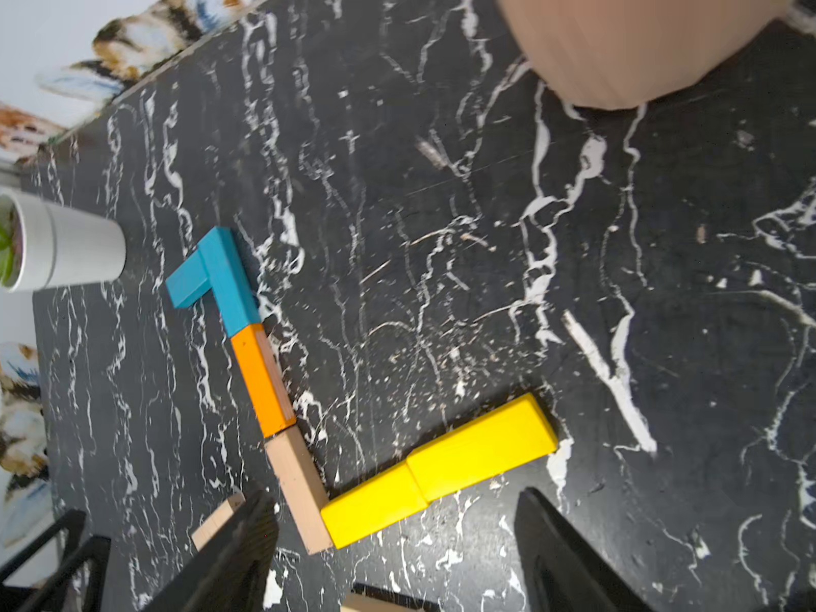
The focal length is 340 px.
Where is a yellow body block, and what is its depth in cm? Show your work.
Location: (508, 438)
Endpoints: (418, 483), (546, 419)
Size in pixels = sqrt((546 - 418)^2 + (483 - 419)^2) = 143 px
Actual size ≈ 9.1 cm
Depth = focal length * actual size / size in pixels = 340 * 9.1 / 143 = 21.6 cm
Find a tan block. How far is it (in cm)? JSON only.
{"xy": [290, 457], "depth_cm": 27.8}
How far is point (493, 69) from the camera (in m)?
0.207
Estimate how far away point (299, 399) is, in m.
0.290
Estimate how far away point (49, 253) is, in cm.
33.1
